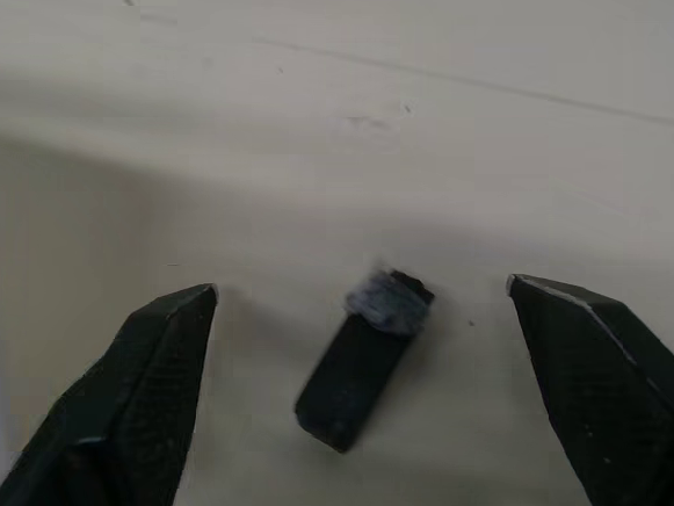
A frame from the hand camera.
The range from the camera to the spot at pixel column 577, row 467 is 78 mm.
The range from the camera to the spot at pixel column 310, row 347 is 104 mm.
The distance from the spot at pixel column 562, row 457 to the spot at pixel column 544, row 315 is 28 mm.
